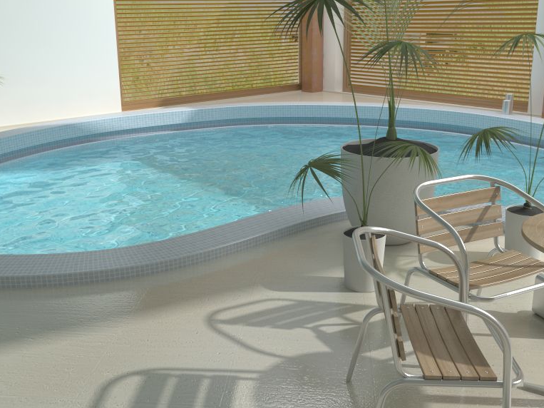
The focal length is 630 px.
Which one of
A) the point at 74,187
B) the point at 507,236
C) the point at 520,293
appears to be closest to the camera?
the point at 520,293

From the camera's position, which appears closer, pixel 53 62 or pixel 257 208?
pixel 257 208

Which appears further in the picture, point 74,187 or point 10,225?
point 74,187

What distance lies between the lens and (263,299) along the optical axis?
11.7ft

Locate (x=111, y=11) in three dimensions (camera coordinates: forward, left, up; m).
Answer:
(9.81, 2.52, 3.02)

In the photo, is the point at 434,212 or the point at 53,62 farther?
the point at 53,62

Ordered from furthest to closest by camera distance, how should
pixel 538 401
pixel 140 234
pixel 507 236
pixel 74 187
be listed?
pixel 74 187 → pixel 140 234 → pixel 507 236 → pixel 538 401

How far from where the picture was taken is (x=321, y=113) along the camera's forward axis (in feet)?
34.1

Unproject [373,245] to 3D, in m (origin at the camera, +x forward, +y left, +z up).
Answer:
(2.48, -0.40, -0.16)

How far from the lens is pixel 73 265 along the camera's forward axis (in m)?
3.85

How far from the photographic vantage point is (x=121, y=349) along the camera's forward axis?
3044 millimetres

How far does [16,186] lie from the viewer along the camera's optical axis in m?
6.94

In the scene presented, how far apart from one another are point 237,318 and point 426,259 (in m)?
1.43

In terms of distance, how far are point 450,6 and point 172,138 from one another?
5189mm

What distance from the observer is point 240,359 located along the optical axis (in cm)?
296

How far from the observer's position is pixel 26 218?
19.1ft

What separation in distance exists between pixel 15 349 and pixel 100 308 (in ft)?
1.76

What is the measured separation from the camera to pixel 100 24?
32.0 feet

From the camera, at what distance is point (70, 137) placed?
29.4ft

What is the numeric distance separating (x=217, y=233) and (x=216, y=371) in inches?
64.1

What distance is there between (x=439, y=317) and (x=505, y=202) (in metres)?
3.96

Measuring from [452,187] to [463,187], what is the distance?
0.12 meters

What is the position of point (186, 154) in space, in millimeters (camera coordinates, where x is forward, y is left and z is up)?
(8419, 1147, 664)
